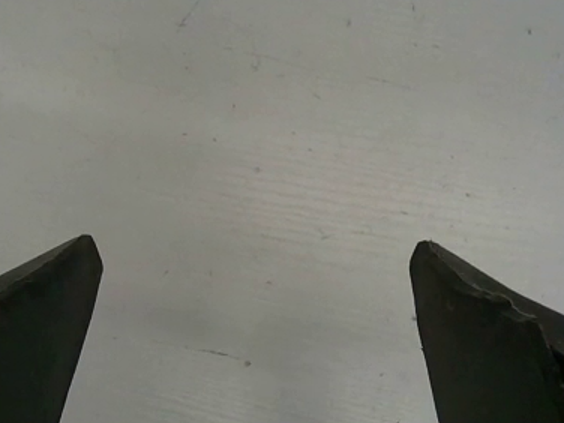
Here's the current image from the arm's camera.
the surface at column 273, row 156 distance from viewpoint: 26.1 cm
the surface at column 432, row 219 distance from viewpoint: 25.5 cm
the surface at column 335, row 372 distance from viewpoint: 24.9 cm
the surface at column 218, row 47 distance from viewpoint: 26.8 cm
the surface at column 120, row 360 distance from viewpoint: 25.3 cm
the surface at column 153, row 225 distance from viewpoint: 25.9 cm
